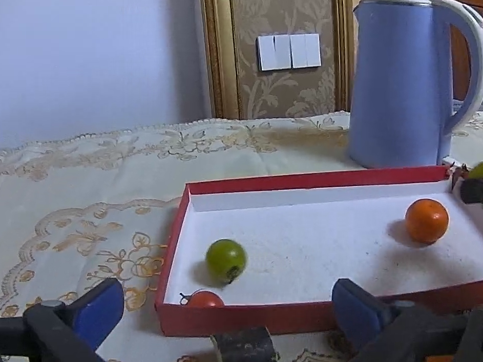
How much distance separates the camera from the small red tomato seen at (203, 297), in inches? It's roughly 10.3 in from the lens.
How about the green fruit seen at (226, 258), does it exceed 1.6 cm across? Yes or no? Yes.
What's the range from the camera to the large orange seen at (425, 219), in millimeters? 317 mm.
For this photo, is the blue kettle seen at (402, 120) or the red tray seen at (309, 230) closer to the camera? That would be the red tray.
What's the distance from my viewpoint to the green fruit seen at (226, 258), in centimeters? Somewhere near 29.7 cm.
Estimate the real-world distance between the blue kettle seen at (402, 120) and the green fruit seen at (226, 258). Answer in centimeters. It's about 29.6 cm.
